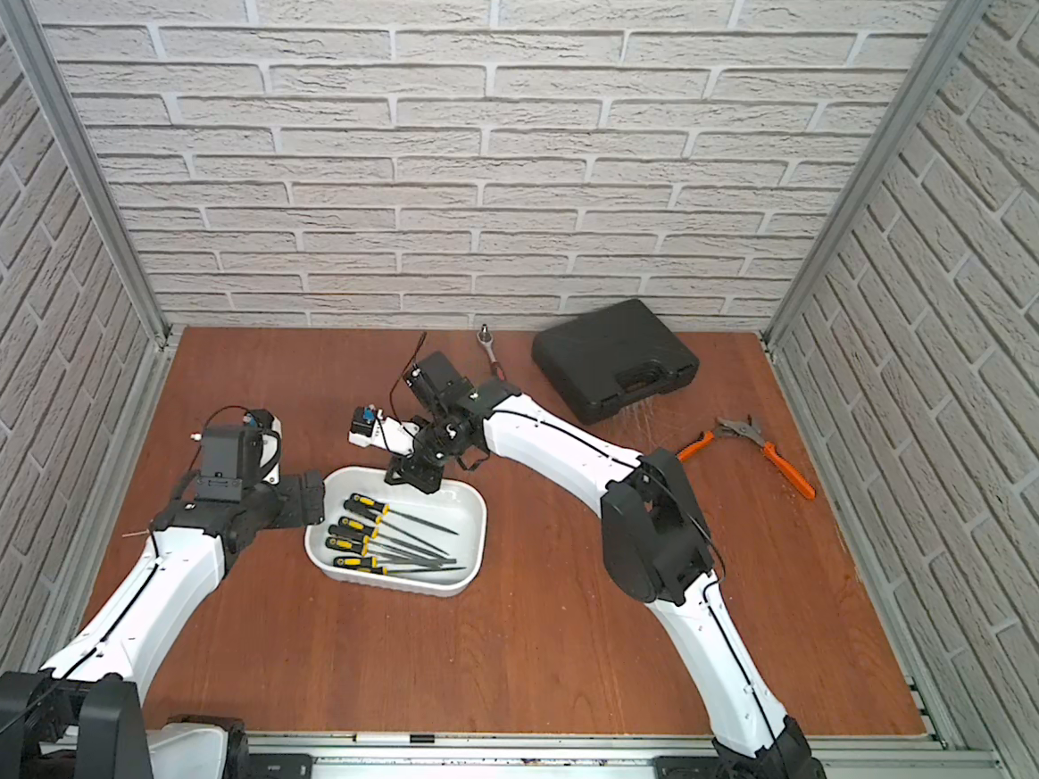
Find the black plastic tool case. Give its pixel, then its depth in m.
(602, 363), 1.139 m
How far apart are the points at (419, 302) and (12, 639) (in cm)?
81.3
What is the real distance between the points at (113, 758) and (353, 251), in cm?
87.1
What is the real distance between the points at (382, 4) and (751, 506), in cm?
89.3
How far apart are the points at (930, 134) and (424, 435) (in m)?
0.81
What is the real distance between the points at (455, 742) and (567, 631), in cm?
20.3
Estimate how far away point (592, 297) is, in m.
1.21
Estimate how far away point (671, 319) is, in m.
1.25
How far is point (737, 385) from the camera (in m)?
1.17
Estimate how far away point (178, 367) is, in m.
1.17
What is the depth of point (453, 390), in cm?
81.5
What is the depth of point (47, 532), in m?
0.93
